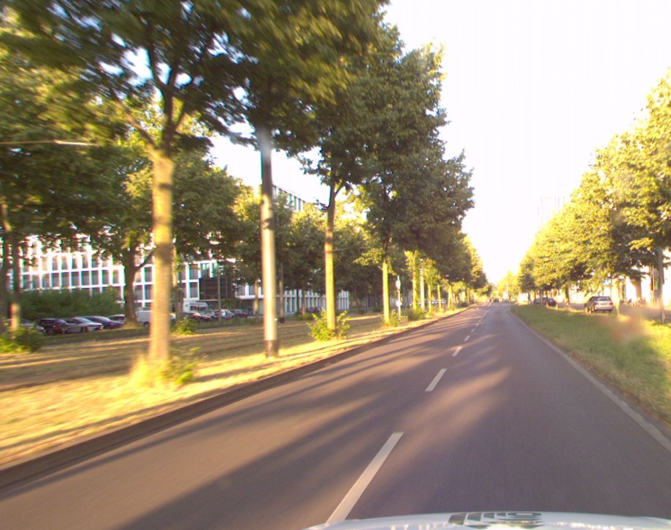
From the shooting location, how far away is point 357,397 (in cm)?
888

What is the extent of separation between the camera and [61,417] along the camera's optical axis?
8.32 metres

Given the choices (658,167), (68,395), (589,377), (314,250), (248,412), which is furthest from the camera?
(314,250)

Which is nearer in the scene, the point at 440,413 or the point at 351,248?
the point at 440,413

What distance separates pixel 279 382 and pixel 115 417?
13.2ft

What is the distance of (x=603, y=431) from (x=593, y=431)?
0.32ft

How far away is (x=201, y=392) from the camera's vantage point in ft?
30.5

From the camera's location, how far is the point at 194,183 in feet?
106

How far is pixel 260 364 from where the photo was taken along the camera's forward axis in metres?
13.5

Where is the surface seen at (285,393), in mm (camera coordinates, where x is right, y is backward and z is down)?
(-695, -9753, 2097)

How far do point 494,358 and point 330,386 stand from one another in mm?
5047

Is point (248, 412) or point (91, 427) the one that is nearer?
point (91, 427)

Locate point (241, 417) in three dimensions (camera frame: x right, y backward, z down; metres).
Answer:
(-1.14, -8.05, 2.01)

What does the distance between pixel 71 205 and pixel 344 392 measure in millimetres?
18819

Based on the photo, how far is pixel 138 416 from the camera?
25.2ft

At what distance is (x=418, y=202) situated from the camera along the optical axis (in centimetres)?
2734

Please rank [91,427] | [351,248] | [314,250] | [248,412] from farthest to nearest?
1. [351,248]
2. [314,250]
3. [248,412]
4. [91,427]

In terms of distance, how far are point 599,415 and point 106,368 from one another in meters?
12.2

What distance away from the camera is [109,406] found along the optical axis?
29.2 feet

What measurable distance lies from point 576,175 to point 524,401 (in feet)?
74.7

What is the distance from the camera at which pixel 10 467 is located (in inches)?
226

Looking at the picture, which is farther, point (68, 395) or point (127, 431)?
point (68, 395)

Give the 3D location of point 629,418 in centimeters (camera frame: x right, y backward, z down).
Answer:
(357, -621, 185)
